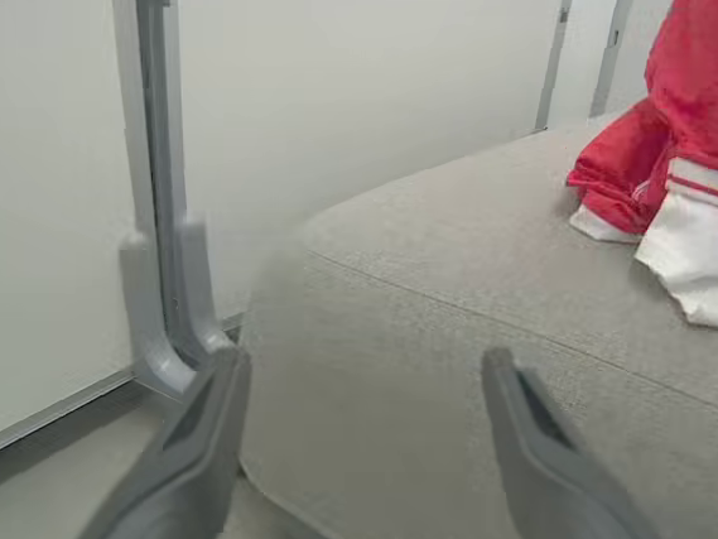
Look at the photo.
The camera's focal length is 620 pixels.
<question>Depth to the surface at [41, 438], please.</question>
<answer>About 72.9 cm</answer>
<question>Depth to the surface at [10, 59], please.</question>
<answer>About 54.2 cm</answer>
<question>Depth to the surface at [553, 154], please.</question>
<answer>About 63.1 cm</answer>
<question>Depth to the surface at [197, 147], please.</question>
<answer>About 73.9 cm</answer>
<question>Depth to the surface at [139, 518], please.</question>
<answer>About 7.0 cm</answer>
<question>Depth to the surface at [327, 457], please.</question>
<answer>About 45.0 cm</answer>
